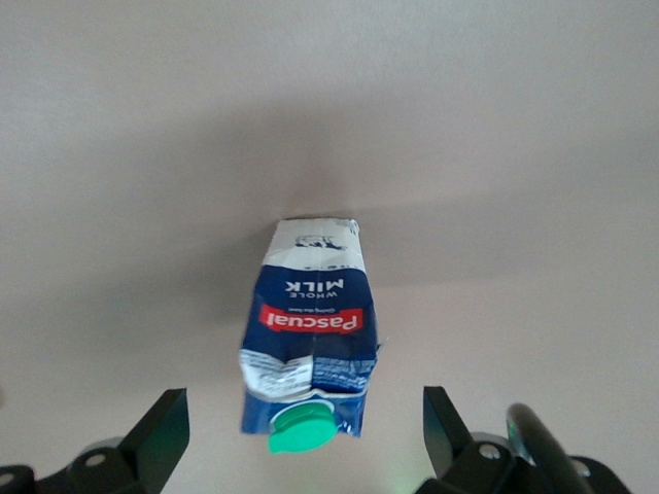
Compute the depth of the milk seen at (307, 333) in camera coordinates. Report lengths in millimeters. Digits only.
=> 189
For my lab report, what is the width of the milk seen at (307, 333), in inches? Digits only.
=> 2.5
